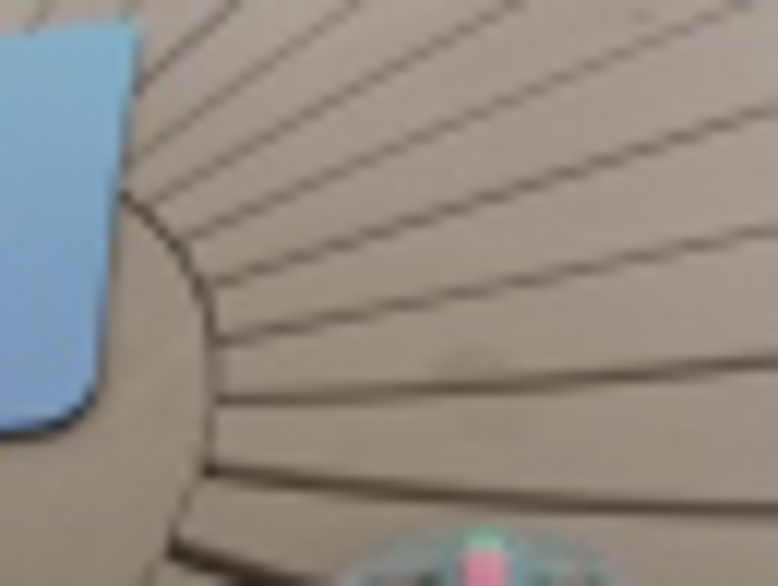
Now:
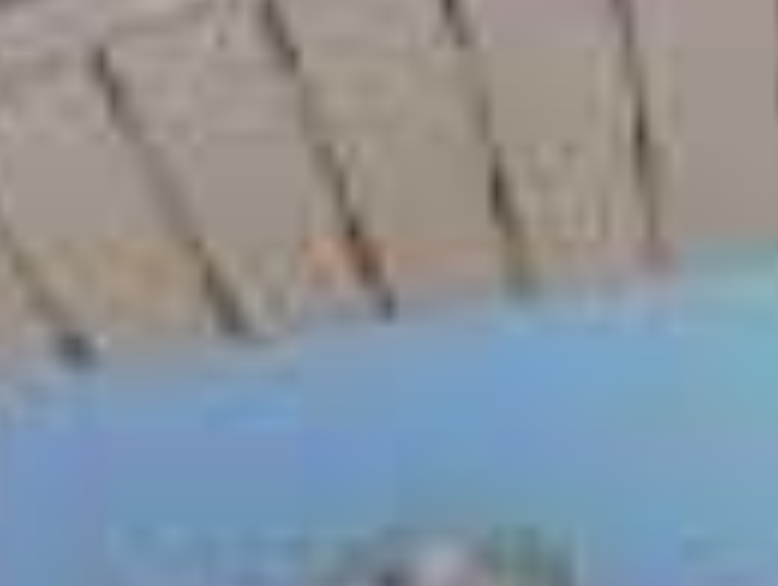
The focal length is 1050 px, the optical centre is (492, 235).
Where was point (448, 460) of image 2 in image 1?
out of view
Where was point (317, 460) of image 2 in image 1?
out of view
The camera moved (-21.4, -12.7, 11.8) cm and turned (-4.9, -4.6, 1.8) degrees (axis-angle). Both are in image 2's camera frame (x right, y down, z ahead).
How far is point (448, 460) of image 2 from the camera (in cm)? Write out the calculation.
In image 1: out of view, so can't triangulate
Depth by eye ≈ 25.8 cm
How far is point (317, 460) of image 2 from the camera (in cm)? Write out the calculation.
In image 1: out of view, so can't triangulate
Depth by eye ≈ 26.1 cm
